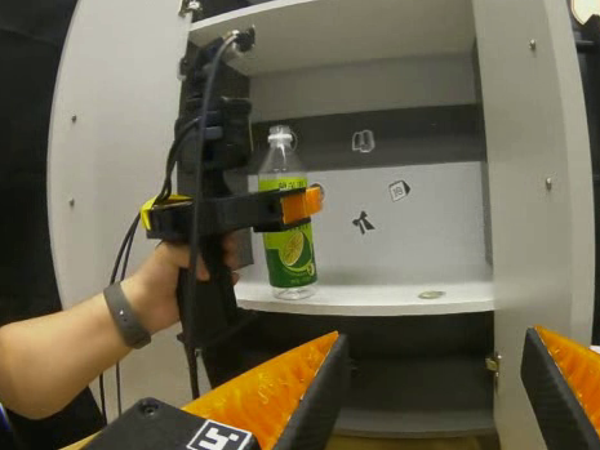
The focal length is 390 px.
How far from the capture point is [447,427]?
44.2cm

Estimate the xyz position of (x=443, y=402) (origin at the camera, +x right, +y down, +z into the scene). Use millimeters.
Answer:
(194, 316, 511)

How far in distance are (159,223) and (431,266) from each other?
555 millimetres

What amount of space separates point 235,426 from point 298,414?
0.065ft

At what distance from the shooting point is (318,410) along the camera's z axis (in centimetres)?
11.2

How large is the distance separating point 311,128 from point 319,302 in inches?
17.28

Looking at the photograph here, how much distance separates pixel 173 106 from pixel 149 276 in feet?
1.14

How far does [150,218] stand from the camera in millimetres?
295

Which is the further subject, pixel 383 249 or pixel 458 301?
pixel 383 249

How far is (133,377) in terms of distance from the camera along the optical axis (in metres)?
0.45

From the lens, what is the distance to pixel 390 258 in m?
0.75

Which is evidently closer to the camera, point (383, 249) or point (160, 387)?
point (160, 387)

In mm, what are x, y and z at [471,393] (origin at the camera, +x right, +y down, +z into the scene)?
(244, 310, 516)

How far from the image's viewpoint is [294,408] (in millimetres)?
106

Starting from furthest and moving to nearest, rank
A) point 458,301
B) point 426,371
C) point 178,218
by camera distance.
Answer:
1. point 426,371
2. point 458,301
3. point 178,218

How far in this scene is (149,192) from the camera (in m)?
0.51

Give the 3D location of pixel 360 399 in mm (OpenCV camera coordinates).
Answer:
(76, 320, 569)

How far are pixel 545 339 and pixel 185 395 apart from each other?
0.57 metres

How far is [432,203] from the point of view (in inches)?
27.68

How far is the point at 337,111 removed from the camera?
2.482 ft

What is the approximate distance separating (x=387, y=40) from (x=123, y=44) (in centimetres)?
44.8

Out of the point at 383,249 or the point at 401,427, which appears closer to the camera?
the point at 401,427

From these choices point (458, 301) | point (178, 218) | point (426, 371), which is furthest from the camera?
point (426, 371)
